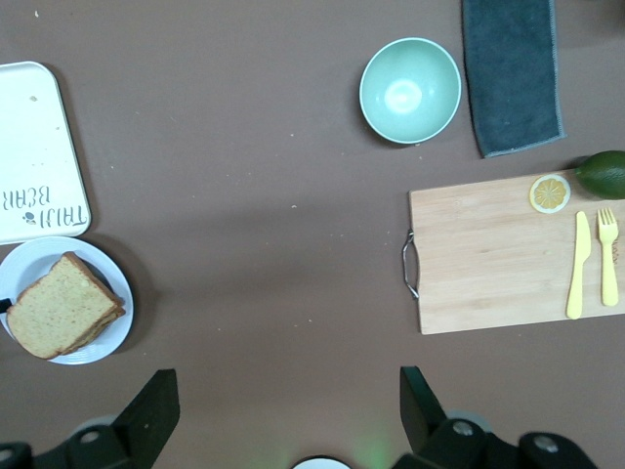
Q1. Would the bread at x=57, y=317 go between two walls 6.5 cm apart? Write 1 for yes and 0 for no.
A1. 0

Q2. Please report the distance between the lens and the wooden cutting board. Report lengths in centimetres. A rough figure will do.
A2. It's roughly 58 cm from the lens.

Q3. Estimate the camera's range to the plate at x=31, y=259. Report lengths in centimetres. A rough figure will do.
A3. Its depth is about 61 cm.

